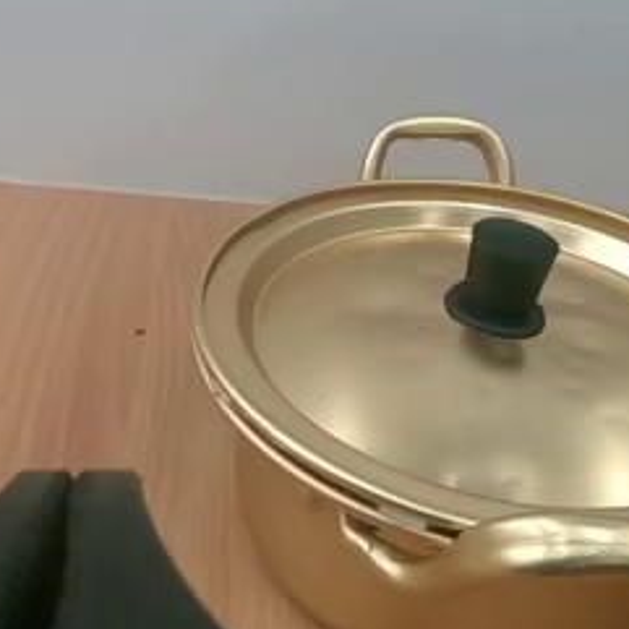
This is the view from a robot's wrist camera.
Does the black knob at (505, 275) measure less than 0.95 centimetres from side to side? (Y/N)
N
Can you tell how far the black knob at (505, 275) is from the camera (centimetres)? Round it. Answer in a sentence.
Seen from the camera, the black knob at (505, 275) lies at a depth of 27 centimetres.
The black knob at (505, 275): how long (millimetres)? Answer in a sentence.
The real-world length of the black knob at (505, 275) comes to approximately 32 millimetres.
